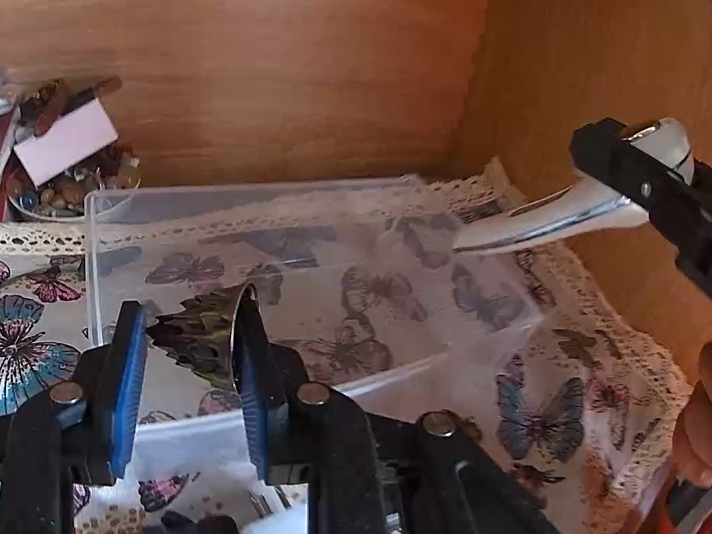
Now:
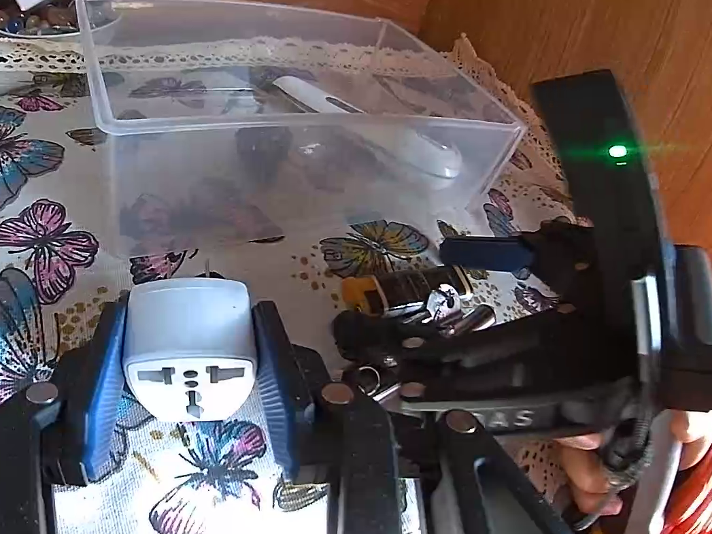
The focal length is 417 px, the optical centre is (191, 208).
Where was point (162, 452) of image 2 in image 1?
out of view
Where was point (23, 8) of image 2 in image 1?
[36, 184]
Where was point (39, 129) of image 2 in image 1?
[56, 329]
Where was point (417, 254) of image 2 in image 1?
hidden
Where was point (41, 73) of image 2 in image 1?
[57, 256]
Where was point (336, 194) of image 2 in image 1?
hidden
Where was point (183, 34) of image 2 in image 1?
[201, 208]
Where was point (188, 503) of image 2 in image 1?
out of view
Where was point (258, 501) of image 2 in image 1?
out of view
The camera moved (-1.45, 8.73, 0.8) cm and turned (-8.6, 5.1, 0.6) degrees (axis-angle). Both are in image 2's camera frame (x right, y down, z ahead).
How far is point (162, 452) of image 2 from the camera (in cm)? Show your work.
In image 1: out of view, so can't triangulate
Depth ≈ 12.3 cm
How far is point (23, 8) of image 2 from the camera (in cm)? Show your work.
In image 1: (36, 184)
Lens distortion: too large to triangulate
Depth ≈ 26.2 cm
